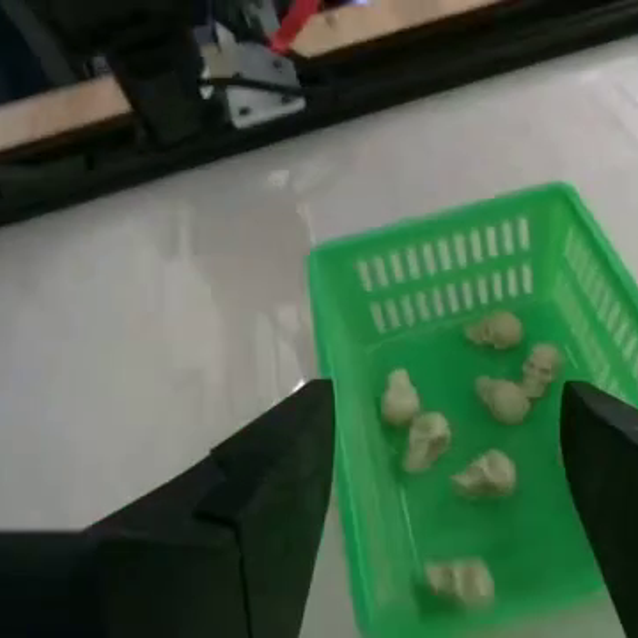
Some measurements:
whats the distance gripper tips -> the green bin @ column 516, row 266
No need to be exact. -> Around 0.16 metres.
